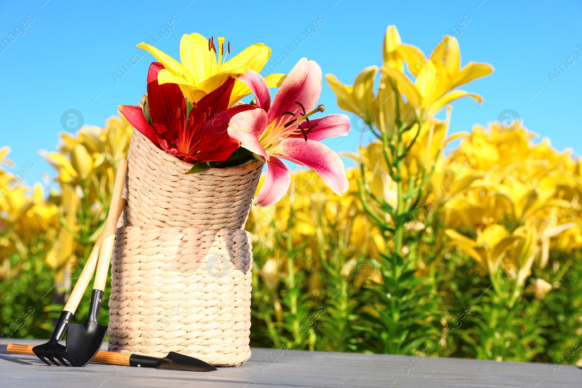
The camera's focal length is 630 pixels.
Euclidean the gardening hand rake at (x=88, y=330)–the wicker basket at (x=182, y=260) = 118 millimeters
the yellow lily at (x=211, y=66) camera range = 670 millimeters
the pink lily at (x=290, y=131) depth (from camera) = 680 millimeters
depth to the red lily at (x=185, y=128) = 665 millimeters
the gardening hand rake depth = 635 millimeters
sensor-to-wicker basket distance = 681 millimeters
